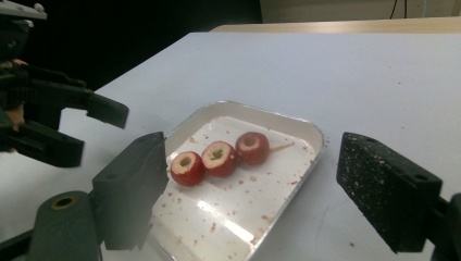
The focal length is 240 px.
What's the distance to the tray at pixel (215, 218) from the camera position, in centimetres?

17.9 centimetres.

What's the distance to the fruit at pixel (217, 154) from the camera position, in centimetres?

20.4 centimetres.

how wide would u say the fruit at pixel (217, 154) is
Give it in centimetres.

Probably around 2.8 centimetres.

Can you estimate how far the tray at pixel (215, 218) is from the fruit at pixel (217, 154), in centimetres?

Around 5.2 centimetres, point to point.

